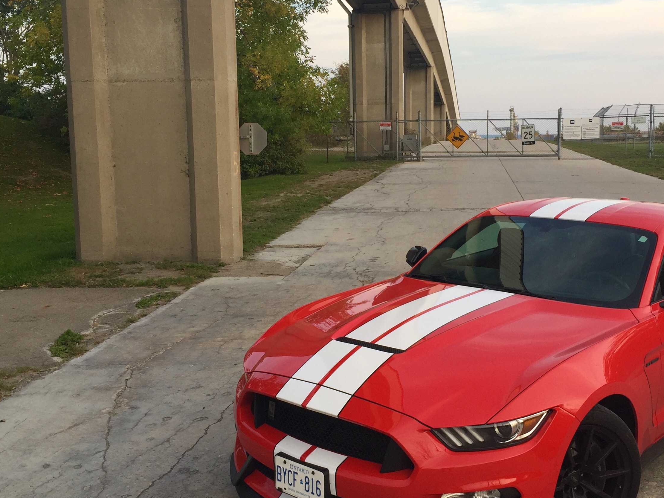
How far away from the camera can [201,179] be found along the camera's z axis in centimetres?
983

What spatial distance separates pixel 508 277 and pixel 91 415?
9.46 feet

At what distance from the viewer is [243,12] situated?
2316cm

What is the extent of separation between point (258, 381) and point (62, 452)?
171cm

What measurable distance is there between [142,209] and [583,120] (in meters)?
34.8

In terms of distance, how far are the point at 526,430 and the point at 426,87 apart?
5508 cm

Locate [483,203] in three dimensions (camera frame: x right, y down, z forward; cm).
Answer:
(330, -100, 1524)

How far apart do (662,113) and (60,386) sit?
3152cm

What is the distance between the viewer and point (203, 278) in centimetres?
924

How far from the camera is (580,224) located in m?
4.07

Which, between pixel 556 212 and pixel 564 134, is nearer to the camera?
pixel 556 212

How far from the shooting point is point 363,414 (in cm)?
274

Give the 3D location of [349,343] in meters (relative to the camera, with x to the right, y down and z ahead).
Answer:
(0.08, 0.43, 3.26)

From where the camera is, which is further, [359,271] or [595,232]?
[359,271]

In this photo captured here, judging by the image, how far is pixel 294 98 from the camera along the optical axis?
25.6 metres

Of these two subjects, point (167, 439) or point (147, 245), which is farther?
point (147, 245)

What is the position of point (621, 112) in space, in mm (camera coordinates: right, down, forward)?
(17627, -8321, 41993)

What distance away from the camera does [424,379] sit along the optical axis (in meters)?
2.86

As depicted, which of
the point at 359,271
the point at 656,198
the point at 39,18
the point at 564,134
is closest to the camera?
the point at 359,271

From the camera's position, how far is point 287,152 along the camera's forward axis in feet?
84.0

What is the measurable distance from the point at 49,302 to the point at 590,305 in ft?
20.9

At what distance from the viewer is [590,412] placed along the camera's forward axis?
2850 millimetres

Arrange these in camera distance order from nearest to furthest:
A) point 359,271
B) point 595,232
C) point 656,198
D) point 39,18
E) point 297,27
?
point 595,232
point 359,271
point 656,198
point 39,18
point 297,27
